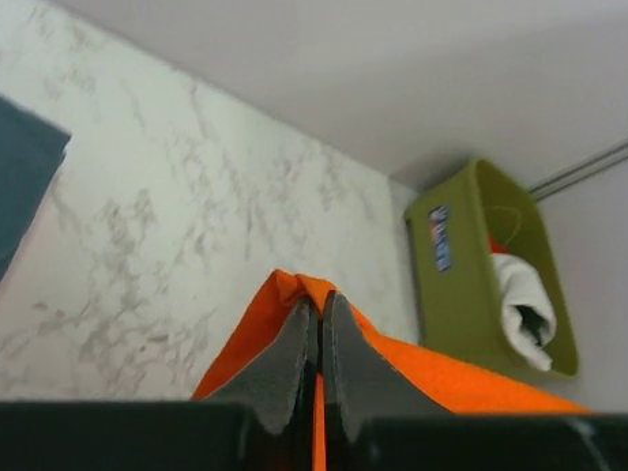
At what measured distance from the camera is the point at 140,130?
2.274 ft

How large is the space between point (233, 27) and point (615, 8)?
511mm

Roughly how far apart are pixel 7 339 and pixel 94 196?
0.186 meters

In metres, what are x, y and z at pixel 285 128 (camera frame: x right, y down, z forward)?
(-0.047, -0.176, 0.885)

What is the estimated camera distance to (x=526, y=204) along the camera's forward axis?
1061 mm

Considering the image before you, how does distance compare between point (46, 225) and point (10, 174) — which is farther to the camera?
point (46, 225)

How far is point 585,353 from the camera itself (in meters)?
0.916

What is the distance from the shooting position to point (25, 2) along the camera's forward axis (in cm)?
65.5

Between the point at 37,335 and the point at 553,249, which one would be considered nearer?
the point at 37,335

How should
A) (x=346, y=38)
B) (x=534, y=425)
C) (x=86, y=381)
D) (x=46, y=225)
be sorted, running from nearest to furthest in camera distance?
(x=534, y=425) → (x=86, y=381) → (x=46, y=225) → (x=346, y=38)

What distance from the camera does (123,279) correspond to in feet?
1.959

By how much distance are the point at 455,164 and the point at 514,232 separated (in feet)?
0.686

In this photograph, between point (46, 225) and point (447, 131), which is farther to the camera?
point (447, 131)

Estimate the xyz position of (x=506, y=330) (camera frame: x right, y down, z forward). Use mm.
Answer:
(275, 135, 755)

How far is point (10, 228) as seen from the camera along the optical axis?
1.426 feet

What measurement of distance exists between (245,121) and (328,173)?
17.1 cm

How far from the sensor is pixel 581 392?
0.902 meters

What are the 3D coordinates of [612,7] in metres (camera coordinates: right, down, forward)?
(0.397, -0.304, 0.696)

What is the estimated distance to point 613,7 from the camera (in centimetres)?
69.6

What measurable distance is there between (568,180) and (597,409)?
426mm

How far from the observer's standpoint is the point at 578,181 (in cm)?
101.5

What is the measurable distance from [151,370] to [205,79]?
441 millimetres

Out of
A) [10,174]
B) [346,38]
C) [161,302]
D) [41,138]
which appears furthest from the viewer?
[346,38]
